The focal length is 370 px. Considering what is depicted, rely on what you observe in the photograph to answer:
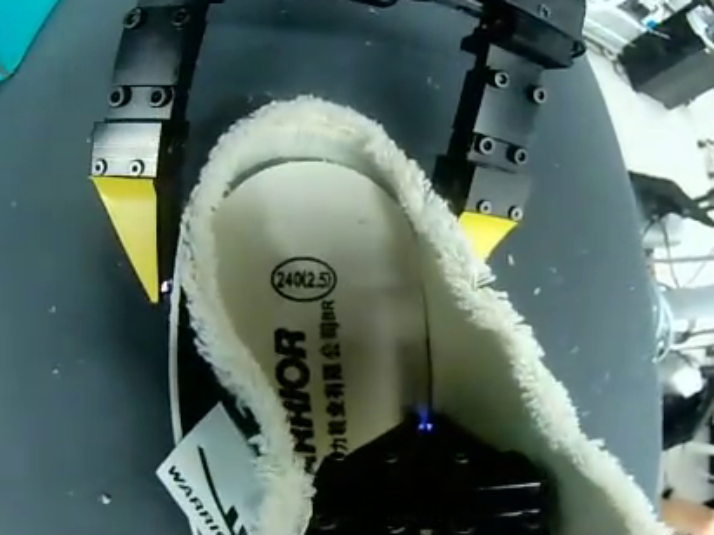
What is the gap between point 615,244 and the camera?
0.561 ft

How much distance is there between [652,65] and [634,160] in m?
0.586

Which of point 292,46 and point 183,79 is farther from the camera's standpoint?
point 292,46

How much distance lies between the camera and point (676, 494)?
0.978 m

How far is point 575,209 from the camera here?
0.166 metres

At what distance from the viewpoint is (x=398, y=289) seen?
0.096 metres

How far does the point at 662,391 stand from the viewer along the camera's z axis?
2.208 ft

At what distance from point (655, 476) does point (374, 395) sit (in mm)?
220

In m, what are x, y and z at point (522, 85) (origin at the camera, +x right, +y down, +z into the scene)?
(0.045, -0.054, 0.090)

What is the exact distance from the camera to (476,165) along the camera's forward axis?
0.312 ft

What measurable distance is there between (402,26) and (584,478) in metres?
0.199

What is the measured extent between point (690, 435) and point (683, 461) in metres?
1.049

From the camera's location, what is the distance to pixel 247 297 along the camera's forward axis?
0.093 meters

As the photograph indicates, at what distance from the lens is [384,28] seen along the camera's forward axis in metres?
0.157

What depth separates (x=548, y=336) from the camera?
146 millimetres

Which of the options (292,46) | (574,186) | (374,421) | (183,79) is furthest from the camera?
(574,186)

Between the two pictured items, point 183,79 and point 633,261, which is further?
point 633,261

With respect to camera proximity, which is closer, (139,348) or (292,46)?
(139,348)

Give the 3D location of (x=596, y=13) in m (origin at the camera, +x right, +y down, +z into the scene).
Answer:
(1.030, -1.238, 1.132)

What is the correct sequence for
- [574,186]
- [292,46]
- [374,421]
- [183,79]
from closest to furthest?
[183,79] → [374,421] → [292,46] → [574,186]

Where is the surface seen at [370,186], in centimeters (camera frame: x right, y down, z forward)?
(0.3, -2.1, 9.6)

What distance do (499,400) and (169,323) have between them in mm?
103

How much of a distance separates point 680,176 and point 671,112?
57.3 cm
